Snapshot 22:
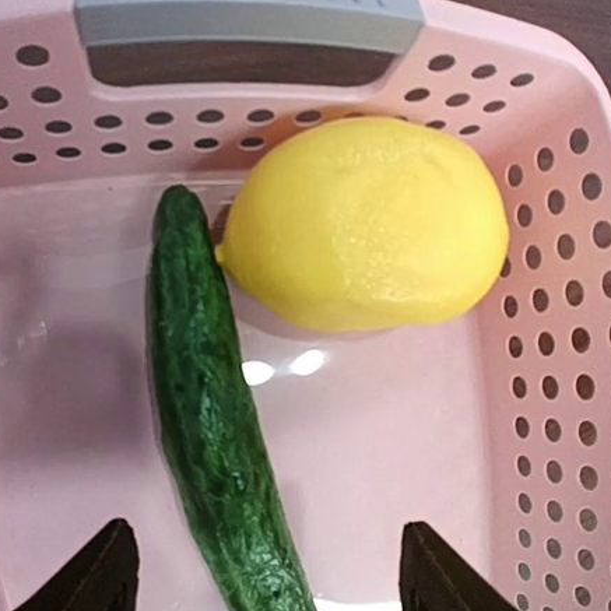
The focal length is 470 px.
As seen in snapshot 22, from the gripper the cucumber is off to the left.
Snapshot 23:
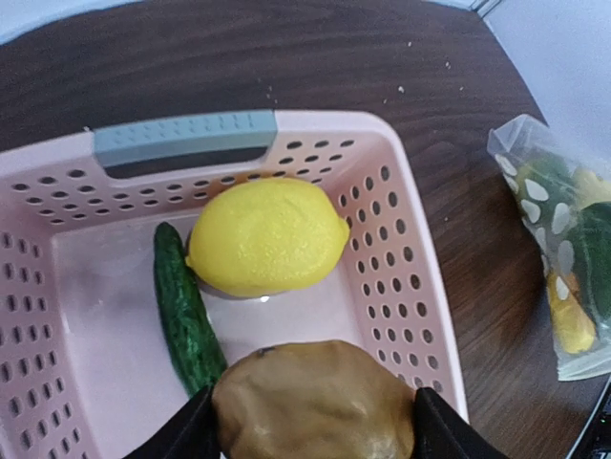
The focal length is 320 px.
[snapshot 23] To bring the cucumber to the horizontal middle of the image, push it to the right.
